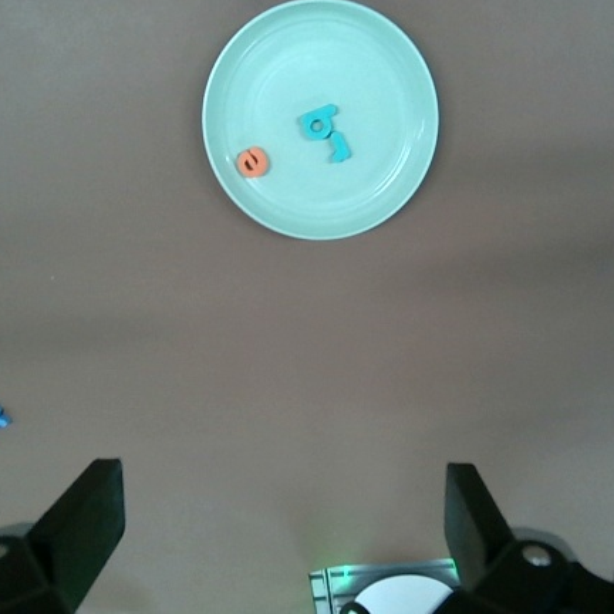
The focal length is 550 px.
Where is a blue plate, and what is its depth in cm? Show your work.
Pixel: (317, 67)
Edge pixels: (202, 119), (438, 119)
Apparent size = 438 - 202 = 236 px
Physical size ≈ 19.8 cm
Depth = focal length · physical size / apparent size = 550 · 19.8 / 236 = 46.1 cm
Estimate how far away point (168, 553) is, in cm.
66.9
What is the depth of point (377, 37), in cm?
44.9
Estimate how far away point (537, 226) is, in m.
0.517
